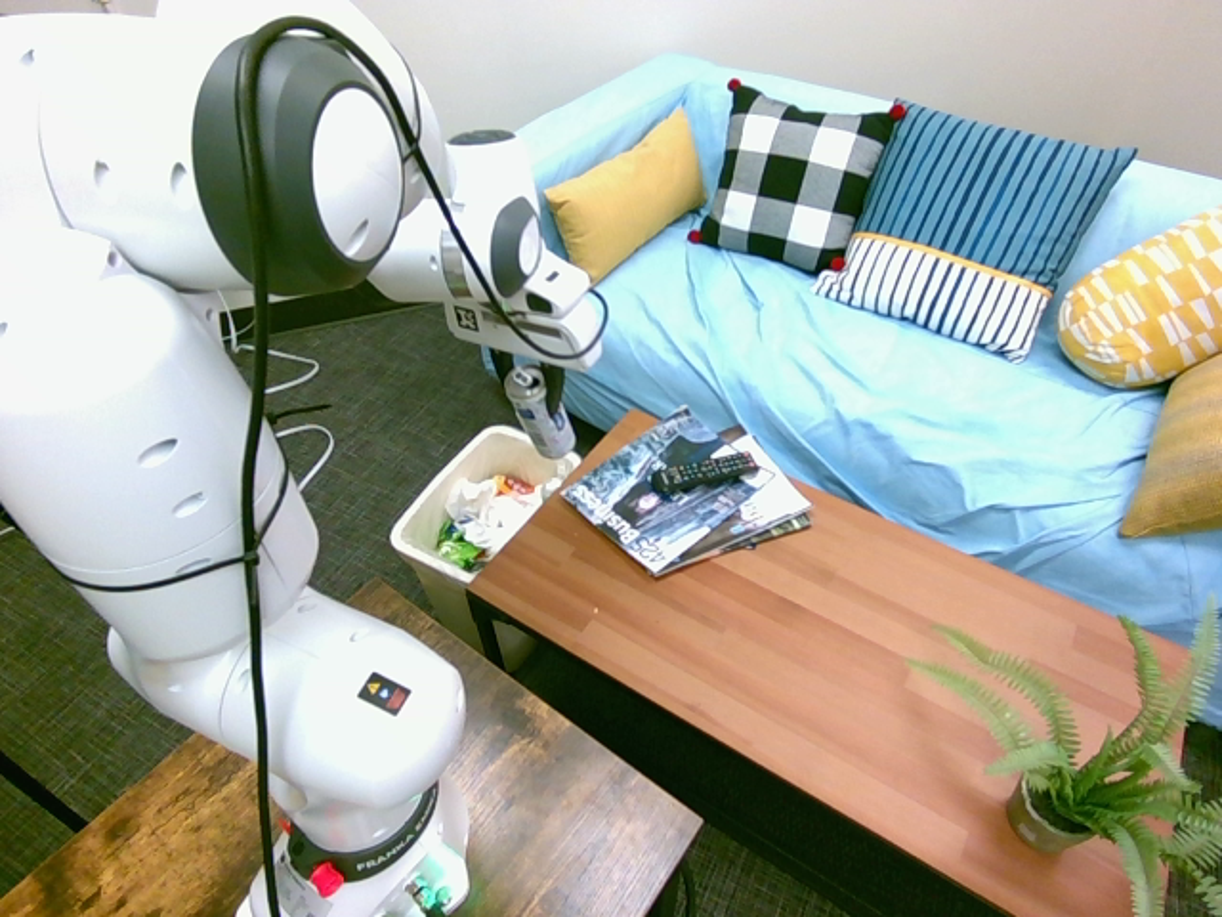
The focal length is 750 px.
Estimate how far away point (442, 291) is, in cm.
69.4
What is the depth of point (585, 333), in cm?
81.3
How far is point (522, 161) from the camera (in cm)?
72.0
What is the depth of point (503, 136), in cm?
70.3
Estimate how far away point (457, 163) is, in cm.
70.2
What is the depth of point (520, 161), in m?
0.72
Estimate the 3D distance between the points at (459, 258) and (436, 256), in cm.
2.2
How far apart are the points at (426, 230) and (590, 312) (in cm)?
21.2
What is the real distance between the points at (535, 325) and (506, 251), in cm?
17.5
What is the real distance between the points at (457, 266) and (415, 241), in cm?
4.4
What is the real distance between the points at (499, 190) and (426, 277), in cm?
10.5
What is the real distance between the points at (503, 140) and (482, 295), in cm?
14.7
